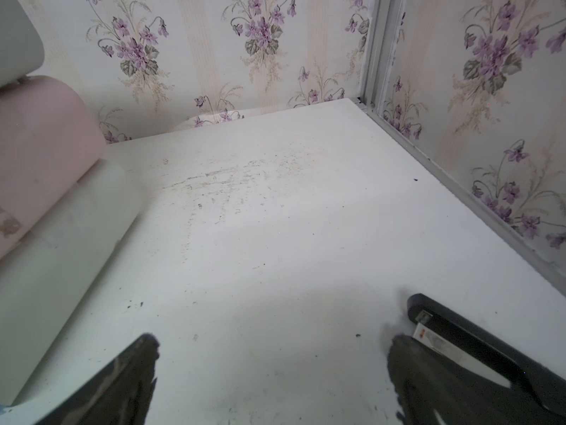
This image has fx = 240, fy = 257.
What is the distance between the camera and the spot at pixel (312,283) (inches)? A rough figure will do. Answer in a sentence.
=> The distance from the camera to the spot at pixel (312,283) is 9 inches.
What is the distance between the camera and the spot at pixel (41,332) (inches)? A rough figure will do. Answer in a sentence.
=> The distance from the camera to the spot at pixel (41,332) is 7 inches.
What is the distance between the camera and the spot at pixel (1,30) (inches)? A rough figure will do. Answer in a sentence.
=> The distance from the camera to the spot at pixel (1,30) is 6 inches.
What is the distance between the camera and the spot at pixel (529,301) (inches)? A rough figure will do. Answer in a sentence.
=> The distance from the camera to the spot at pixel (529,301) is 8 inches.
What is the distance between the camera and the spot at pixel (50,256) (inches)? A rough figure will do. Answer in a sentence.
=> The distance from the camera to the spot at pixel (50,256) is 7 inches.
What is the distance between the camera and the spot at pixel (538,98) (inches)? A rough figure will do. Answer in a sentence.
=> The distance from the camera to the spot at pixel (538,98) is 11 inches.
